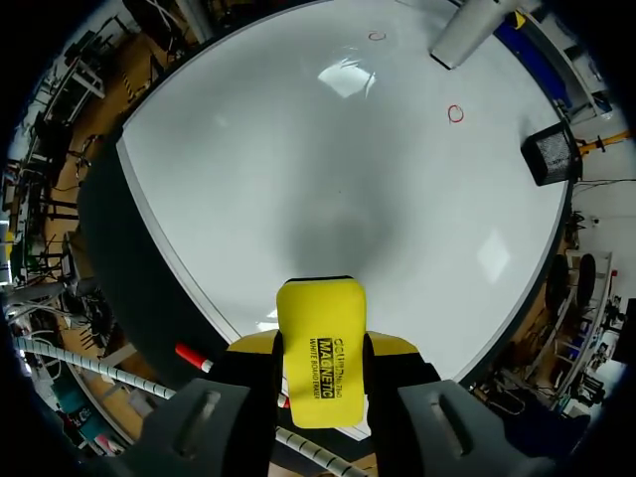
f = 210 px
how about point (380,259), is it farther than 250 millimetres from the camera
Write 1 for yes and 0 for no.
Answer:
0
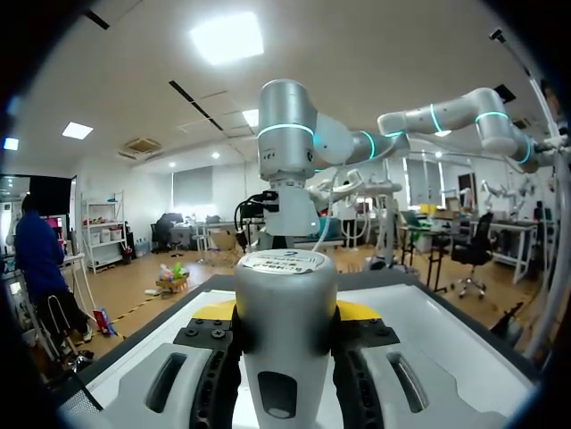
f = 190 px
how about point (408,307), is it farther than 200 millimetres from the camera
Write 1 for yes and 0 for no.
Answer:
1
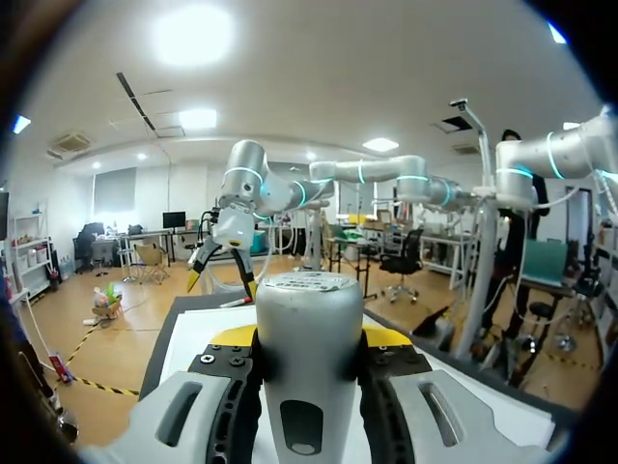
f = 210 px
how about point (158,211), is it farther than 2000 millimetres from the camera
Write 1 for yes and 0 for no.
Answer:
1
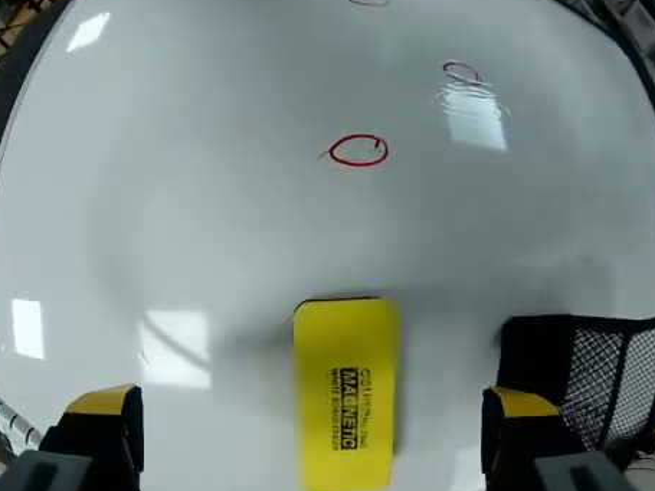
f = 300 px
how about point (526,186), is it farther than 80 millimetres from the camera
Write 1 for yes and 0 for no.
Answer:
1
